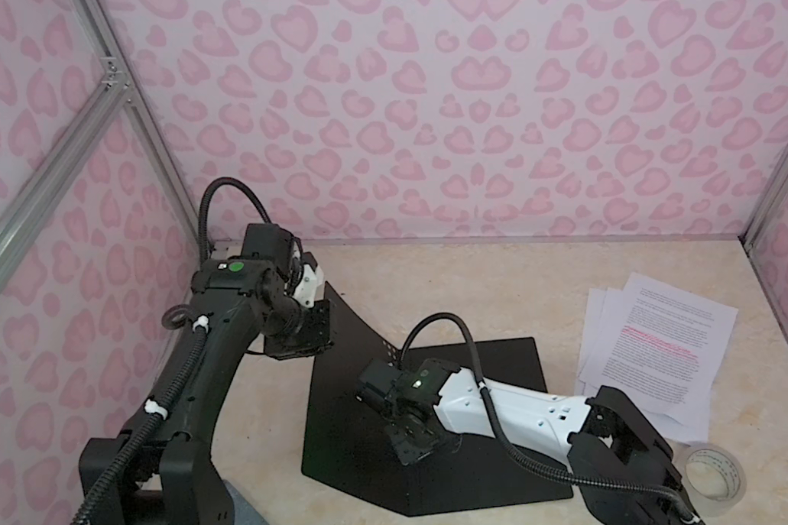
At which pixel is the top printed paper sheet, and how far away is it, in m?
(671, 344), 1.067 m
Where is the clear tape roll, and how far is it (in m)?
(714, 479), 0.903 m
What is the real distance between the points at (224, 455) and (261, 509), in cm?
11.7
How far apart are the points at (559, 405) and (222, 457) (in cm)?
60.1
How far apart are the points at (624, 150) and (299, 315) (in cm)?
71.2
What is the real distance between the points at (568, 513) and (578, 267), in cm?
51.9
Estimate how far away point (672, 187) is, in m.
1.17
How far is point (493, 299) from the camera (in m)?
1.14
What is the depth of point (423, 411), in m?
0.68
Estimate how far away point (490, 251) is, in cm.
122.2
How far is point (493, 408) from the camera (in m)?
0.61
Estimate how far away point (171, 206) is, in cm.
113.7
